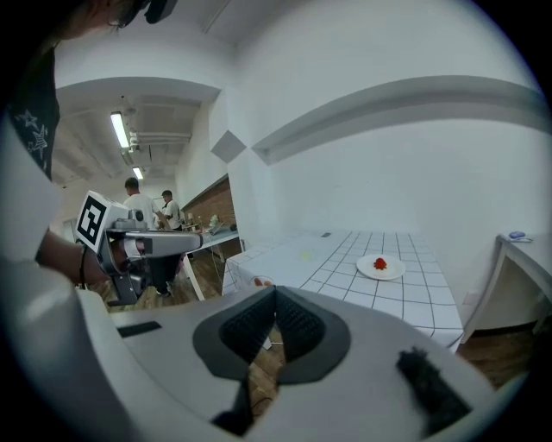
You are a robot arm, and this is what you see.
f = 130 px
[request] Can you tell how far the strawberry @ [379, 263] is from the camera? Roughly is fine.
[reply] 32cm
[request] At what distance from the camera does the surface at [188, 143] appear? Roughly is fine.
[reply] 235cm
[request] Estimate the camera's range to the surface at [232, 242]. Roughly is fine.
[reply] 191cm
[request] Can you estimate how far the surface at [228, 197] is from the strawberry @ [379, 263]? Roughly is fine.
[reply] 174cm
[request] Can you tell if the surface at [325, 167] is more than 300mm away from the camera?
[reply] Yes
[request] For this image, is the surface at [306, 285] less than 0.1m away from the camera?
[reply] No
